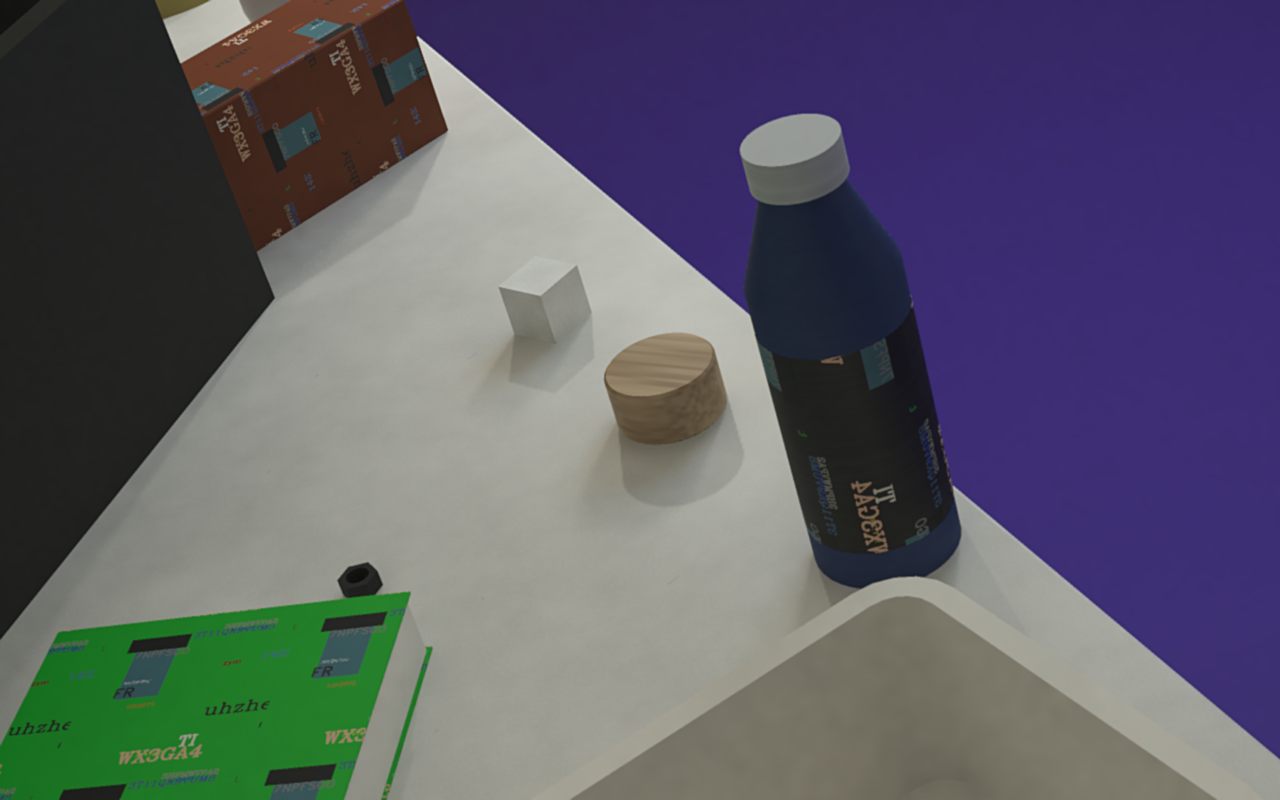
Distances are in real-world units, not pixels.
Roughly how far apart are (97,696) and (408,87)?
408 millimetres

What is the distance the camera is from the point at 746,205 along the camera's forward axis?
223.8cm

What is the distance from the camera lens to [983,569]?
0.708 metres

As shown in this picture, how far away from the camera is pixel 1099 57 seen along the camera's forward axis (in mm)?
2307

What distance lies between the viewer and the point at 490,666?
73.0 cm

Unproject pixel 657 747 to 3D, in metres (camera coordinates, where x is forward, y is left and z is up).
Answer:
(0.573, -0.004, -0.089)

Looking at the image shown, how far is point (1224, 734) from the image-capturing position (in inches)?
24.57

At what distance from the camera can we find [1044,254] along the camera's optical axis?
202.6cm

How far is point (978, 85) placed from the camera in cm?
232.3

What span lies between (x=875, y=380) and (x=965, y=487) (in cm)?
112.4

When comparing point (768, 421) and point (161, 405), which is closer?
point (768, 421)

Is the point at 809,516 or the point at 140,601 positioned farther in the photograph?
the point at 140,601

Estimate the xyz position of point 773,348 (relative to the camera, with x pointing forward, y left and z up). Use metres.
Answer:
(0.672, -0.040, 0.015)

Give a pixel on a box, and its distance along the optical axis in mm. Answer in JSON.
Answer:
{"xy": [313, 106], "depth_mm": 1016}

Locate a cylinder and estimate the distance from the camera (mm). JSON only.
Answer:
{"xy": [666, 388], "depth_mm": 799}

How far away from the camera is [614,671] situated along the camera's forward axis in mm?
713

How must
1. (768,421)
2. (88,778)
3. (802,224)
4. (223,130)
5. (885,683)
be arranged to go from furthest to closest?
1. (223,130)
2. (768,421)
3. (88,778)
4. (802,224)
5. (885,683)

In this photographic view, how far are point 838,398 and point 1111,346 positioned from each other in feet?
4.127

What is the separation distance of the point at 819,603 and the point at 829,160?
0.152m
